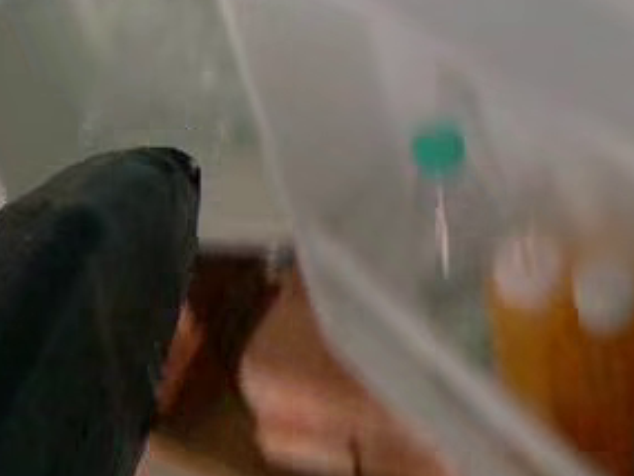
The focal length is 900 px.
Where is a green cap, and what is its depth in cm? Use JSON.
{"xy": [438, 141], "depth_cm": 50.8}
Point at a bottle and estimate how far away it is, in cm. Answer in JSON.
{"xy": [527, 298], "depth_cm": 49.9}
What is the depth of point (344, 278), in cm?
63.8
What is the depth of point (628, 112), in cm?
33.2
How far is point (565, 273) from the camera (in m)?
0.500
